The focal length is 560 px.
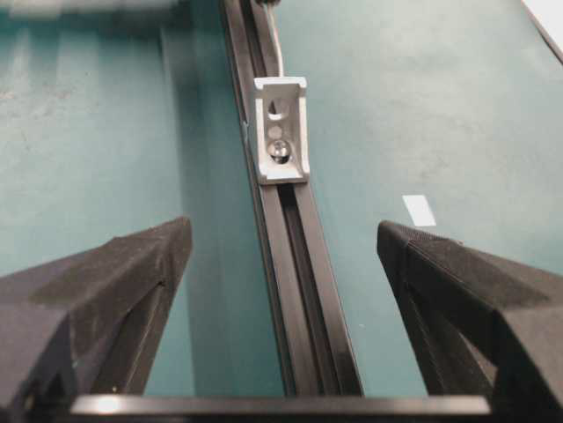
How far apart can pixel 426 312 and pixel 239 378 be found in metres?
0.081

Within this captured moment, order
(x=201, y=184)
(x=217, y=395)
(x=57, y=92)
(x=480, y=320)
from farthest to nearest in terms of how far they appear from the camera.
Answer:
(x=57, y=92)
(x=201, y=184)
(x=217, y=395)
(x=480, y=320)

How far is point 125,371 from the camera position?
12.5 cm

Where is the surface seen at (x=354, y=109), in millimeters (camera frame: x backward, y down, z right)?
(-293, -51, 43)

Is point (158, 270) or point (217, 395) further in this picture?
point (217, 395)

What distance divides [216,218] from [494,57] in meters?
0.213

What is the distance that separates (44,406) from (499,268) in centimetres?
8.9

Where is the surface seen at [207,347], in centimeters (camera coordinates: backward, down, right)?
(-19.9, 5.0, -2.3)

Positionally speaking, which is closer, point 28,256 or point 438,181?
point 28,256

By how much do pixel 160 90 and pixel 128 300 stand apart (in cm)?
18.9

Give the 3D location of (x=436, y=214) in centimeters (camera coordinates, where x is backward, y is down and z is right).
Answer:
(-25.2, 0.3, 7.4)

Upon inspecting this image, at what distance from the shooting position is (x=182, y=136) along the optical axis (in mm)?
265

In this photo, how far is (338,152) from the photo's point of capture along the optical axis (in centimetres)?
27.1

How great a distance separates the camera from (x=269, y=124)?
20.7cm

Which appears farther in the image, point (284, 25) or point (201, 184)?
point (284, 25)

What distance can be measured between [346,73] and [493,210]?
11.1 centimetres

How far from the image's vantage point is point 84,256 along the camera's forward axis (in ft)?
0.395

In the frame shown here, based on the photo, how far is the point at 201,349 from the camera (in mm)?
198

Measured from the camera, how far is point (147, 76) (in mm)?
290

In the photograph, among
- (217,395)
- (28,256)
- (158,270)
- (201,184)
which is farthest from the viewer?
(201,184)

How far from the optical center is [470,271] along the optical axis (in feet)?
0.369

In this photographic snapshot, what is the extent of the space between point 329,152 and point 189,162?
0.067 metres

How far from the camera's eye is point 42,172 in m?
0.241
